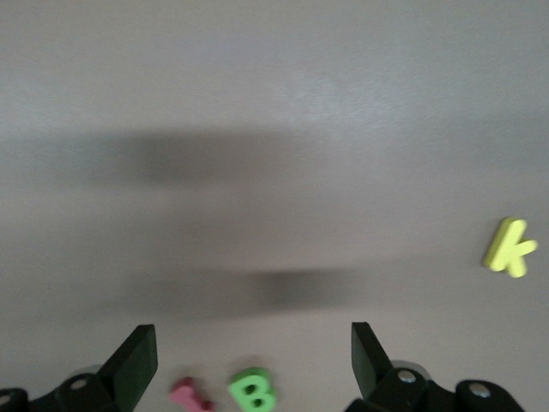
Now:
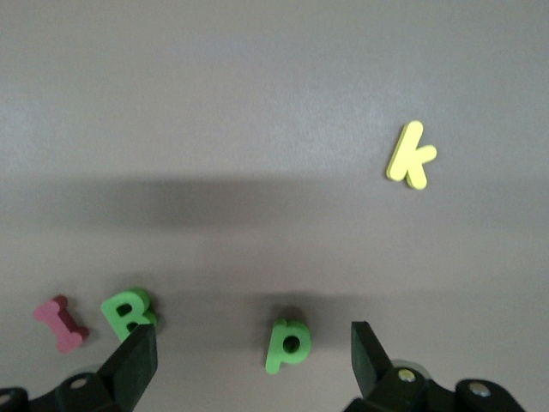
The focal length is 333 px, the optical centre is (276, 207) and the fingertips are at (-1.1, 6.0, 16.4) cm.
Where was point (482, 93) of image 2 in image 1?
out of view
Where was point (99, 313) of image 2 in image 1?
[224, 390]
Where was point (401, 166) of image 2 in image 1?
[501, 259]
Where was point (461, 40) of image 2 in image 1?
out of view
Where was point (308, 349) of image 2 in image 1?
out of view
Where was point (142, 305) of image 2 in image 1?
[266, 385]
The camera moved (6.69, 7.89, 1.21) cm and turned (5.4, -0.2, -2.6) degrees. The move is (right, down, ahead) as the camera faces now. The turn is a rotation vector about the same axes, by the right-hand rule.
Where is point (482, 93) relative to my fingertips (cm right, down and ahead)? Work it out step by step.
In image 1: out of view, so can't triangulate
Depth ≈ 18.4 cm
Right of the camera = (x - centre x) · depth / focal length = (482 - 276) · 18.4 / 333 = 11.4 cm
Down from the camera = (y - centre y) · depth / focal length = (93 - 207) · 18.4 / 333 = -6.3 cm
Offset = (right, down, depth) - fingertips = (11.4, -6.3, 18.4) - (-1.1, 6.0, 16.4) = (12.5, -12.3, 2.0) cm
Between the fingers? no
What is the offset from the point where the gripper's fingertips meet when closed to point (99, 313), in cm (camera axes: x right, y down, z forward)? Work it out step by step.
In image 1: (224, 390)
Lens distortion: small
With the camera's turn undone = (224, 390) rotated by (-5.4, 0.2, 2.6) degrees = (213, 430)
Shift in y = 430 - 313 = 117 px
Pixels from centre = 430 - 207 = 223 px
Depth = (focal length · move down - pixels from centre · move ahead) / shift = (333 · 7.89 - 223 · 1.21) / 117 = (2627.37 - 269.83) / 117 = 2357.54 / 117 = 20.1 cm
Right of the camera = (x - centre x) · depth / focal length = (99 - 276) · 20.1 / 333 = -10.7 cm
Down from the camera = (y - centre y) · depth / focal length = (313 - 207) · 20.1 / 333 = 6.4 cm
Offset = (right, down, depth) - fingertips = (-10.7, 6.4, 20.1) - (-1.1, 6.0, 16.4) = (-9.6, 0.4, 3.7) cm
Between the fingers? no
